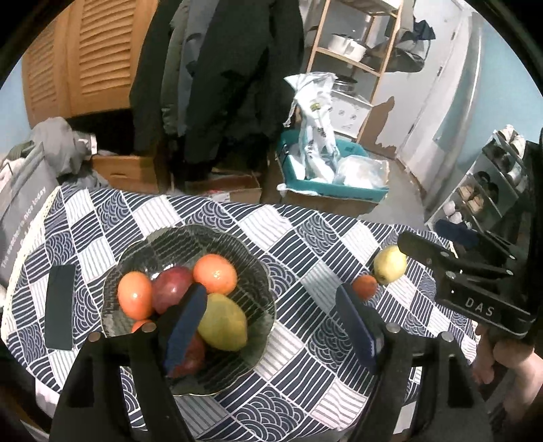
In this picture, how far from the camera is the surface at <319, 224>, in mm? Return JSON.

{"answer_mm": 405}

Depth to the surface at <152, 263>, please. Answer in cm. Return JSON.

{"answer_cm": 28.9}

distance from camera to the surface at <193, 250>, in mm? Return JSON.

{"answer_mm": 323}

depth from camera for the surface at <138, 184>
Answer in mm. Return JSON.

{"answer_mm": 729}

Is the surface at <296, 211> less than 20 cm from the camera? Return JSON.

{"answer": false}

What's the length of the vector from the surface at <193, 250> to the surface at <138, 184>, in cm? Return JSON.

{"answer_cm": 62.4}

